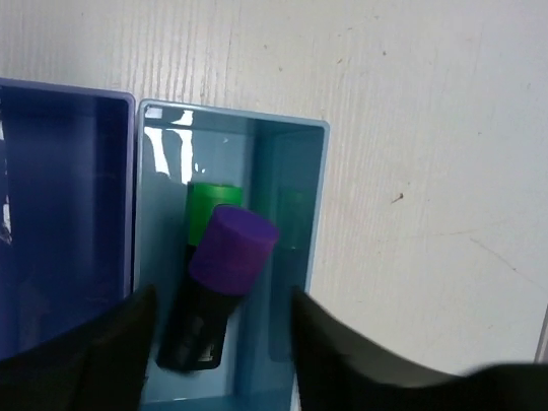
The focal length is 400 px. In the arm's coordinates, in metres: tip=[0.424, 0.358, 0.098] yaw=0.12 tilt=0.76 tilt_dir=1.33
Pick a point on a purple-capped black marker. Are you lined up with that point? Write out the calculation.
Purple-capped black marker: at (240, 238)
Where the gripper would land if it went straight down: (208, 280)
Error right in the image ≈ 0.009 m
Error up in the image ≈ 0.019 m
Image right, in the arm's axes = (cos(yaw), sin(yaw)) = (cos(0.12), sin(0.12)) = (0.993, 0.120)
Image up, in the arm's axes = (-sin(yaw), cos(yaw)) = (-0.120, 0.993)
Move = error right × image right + error up × image up = 0.009 × (0.993, 0.120) + 0.019 × (-0.120, 0.993) = (0.007, 0.020) m
Goal = tip + move = (0.424, 0.358) + (0.007, 0.020) = (0.431, 0.378) m
Distance to move = √(0.007² + 0.020²) = 0.021 m
Lined up (within 0.02 m)? 0.021 ≥ 0.02, so no
